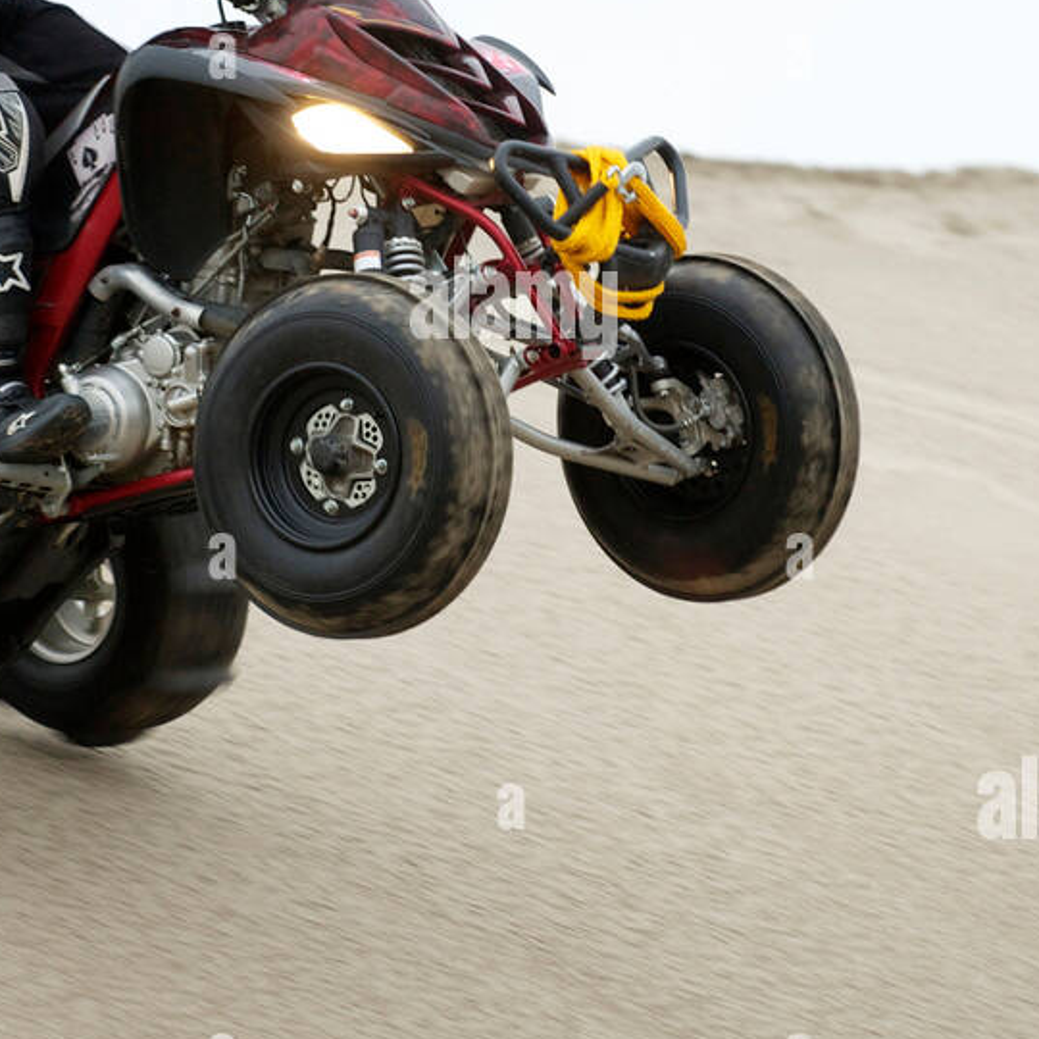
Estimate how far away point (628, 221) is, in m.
4.895
